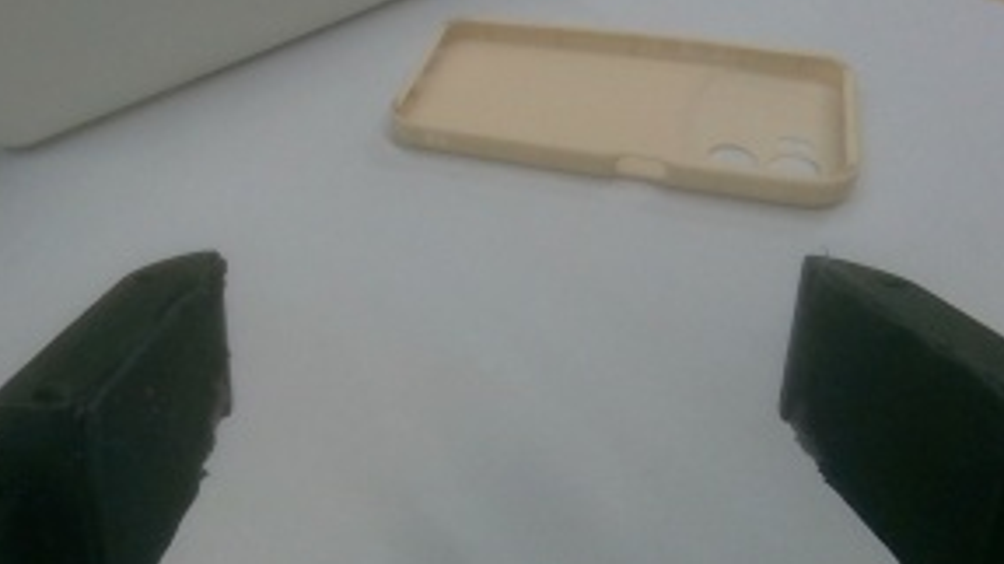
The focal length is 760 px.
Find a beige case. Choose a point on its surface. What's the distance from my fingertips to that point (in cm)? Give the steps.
Where the fingertips would meet: at (495, 290), depth ~ 11.2 cm
Beige case: at (690, 113), depth ~ 29.3 cm
Forward = object depth - fingertip depth = 29.3 - 11.2 = 18.1 cm
Right of the fingertips ~ 9.0 cm
Down from the fingertips ~ -5.7 cm
Distance = sqrt(forward**2 + right**2 + down**2) = sqrt(18.1**2 + 9.0**2 + (-5.7)**2) = 21.0 cm
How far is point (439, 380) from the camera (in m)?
0.218
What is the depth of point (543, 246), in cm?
25.1
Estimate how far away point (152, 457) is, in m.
0.073
